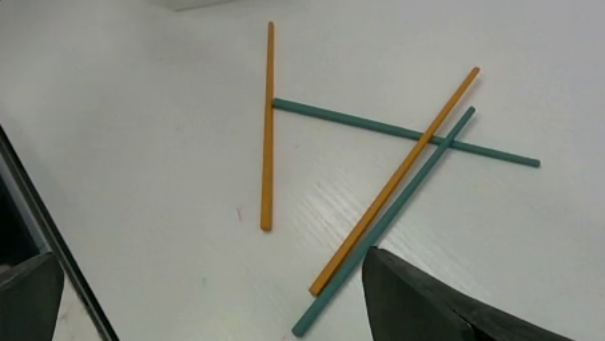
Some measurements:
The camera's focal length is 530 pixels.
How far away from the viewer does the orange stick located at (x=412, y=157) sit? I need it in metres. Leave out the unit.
0.346
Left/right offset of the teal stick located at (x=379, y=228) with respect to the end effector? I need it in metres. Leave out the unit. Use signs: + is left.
-0.102
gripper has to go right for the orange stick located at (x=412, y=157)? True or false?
True
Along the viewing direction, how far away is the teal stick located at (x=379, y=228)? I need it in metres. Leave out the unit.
0.337
